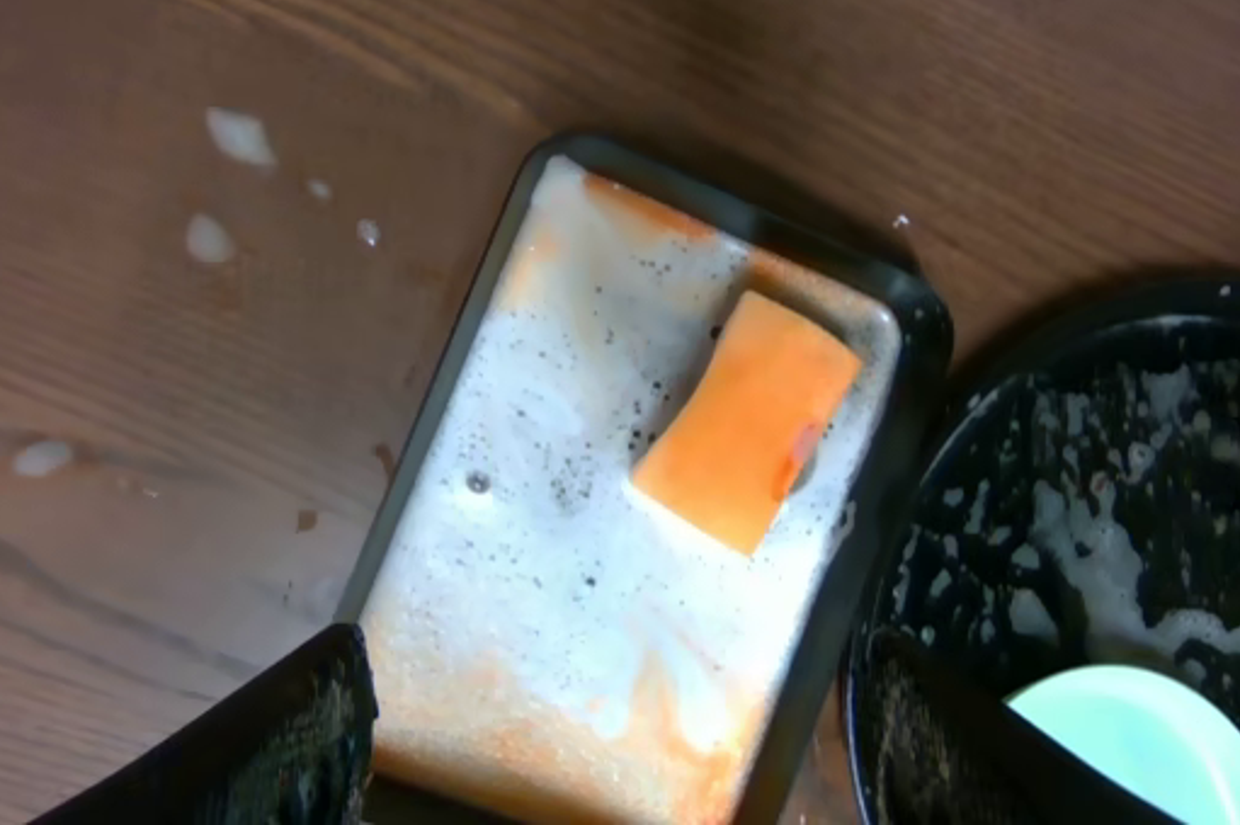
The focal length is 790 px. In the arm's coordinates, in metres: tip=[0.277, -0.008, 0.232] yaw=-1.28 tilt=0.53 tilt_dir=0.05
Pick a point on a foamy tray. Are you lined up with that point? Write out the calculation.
Foamy tray: pixel (605, 656)
Going straight down, the gripper lands at: (532, 501)
Gap right in the picture ≈ 0.030 m
Gap up in the picture ≈ -0.063 m
Picture right, in the arm's axes = (cos(yaw), sin(yaw)) = (cos(-1.28), sin(-1.28)) = (0.287, -0.958)
Picture up, in the arm's axes = (-sin(yaw), cos(yaw)) = (0.958, 0.287)
Move = gap right × picture right + gap up × picture up = 0.030 × (0.287, -0.958) + (-0.063) × (0.958, 0.287) = (-0.052, -0.047) m
Target = tip + move = (0.277, -0.008) + (-0.052, -0.047) = (0.225, -0.055) m
Distance to move = √((-0.052)² + (-0.047)²) = 0.070 m
Lined up (within 0.02 m)? 0.070 ≥ 0.02, so no
